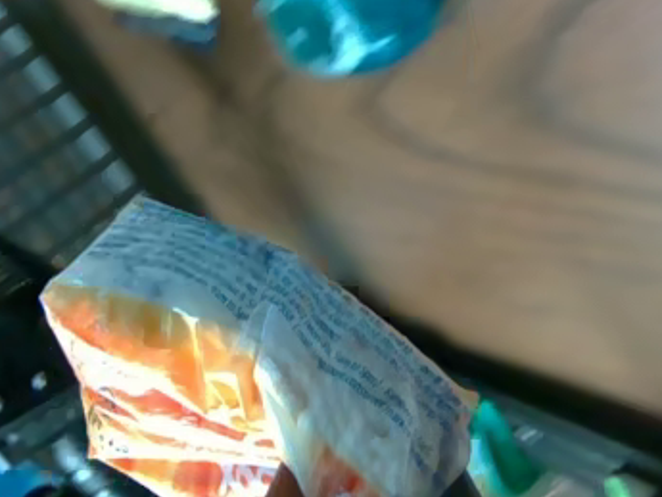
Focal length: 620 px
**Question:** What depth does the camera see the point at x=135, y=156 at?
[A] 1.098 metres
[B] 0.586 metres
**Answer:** [B]

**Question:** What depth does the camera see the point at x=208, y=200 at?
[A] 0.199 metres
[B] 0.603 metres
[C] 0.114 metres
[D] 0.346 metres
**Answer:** [B]

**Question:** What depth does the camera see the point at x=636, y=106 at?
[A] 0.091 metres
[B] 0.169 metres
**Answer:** [B]

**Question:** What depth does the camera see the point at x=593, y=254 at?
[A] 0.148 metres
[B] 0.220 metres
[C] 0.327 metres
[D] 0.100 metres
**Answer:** [B]

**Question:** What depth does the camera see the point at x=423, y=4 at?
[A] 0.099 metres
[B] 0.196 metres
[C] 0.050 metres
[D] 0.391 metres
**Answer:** [B]

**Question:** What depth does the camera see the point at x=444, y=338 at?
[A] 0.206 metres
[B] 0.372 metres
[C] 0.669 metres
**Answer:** [B]

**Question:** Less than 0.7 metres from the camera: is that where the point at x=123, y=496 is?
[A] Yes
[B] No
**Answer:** [A]

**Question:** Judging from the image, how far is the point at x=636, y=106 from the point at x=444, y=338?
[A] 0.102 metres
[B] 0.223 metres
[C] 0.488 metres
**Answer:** [B]

